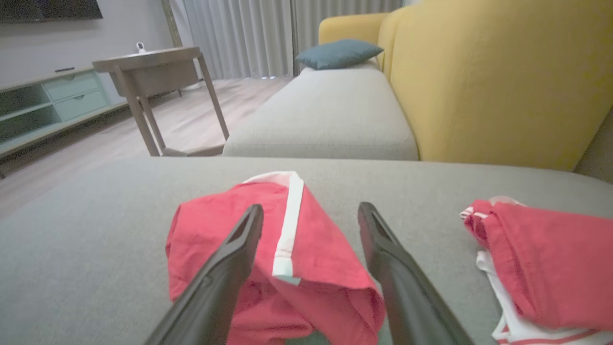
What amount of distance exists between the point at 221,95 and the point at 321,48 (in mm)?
1638

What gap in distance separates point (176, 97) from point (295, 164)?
10.594 feet

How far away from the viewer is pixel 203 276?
7.4 cm

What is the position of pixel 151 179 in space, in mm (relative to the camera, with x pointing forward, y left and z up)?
(448, 300, 23)

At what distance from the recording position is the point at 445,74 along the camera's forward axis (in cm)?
49.9

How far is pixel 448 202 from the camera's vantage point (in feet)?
1.04

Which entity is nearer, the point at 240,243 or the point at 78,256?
the point at 240,243

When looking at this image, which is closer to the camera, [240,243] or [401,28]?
[240,243]

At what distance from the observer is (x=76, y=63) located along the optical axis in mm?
2074

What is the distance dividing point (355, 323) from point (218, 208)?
15.7 centimetres

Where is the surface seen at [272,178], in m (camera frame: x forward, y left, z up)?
(0.289, 0.043, 0.017)

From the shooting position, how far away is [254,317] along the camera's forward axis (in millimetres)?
172

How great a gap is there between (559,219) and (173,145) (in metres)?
1.86

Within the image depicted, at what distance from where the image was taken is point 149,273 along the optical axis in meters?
0.26

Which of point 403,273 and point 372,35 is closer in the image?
point 403,273

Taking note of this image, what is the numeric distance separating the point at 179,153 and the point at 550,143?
156.6 centimetres

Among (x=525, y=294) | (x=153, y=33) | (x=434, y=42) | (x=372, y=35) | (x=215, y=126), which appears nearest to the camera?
(x=525, y=294)

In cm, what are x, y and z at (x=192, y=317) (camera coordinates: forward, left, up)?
(6.2, 3.0, -3.3)

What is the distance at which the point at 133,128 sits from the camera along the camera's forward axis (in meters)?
2.01

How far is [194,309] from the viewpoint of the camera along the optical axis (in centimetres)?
6.4

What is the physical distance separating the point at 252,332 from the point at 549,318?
0.750 feet

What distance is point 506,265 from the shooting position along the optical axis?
0.20 metres

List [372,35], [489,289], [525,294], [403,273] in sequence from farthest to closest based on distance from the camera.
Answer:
[372,35]
[489,289]
[525,294]
[403,273]
